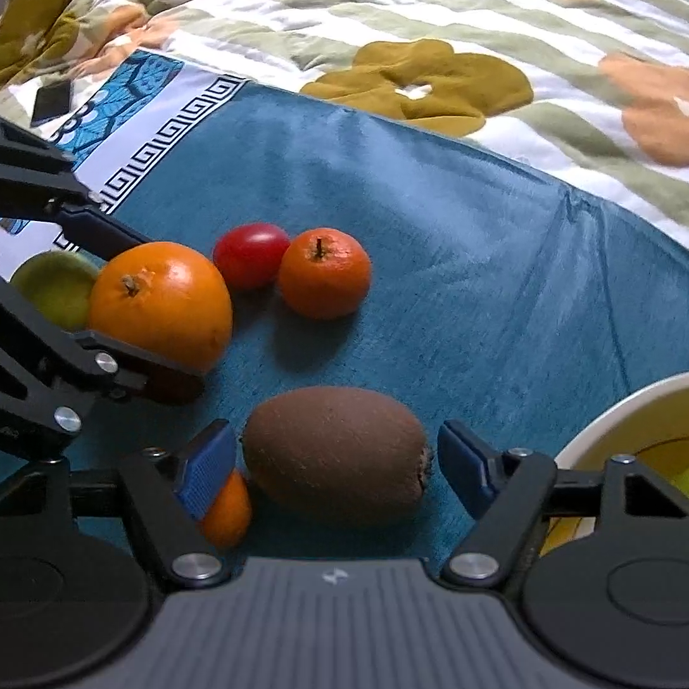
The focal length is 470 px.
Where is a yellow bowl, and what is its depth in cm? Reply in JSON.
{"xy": [683, 418], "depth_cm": 14.2}
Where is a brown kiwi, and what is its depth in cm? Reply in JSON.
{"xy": [335, 455], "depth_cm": 14.2}
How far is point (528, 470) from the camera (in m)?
0.087
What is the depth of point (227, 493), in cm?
13.8
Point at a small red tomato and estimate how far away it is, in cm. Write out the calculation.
Location: (247, 254)
Endpoints: (243, 225), (263, 286)
Apparent size = sqrt((263 - 243)^2 + (286 - 225)^2) = 64 px
Actual size ≈ 2.9 cm
Distance from the camera = focal length * actual size / apparent size = 470 * 2.9 / 64 = 21.3 cm
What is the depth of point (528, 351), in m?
0.187
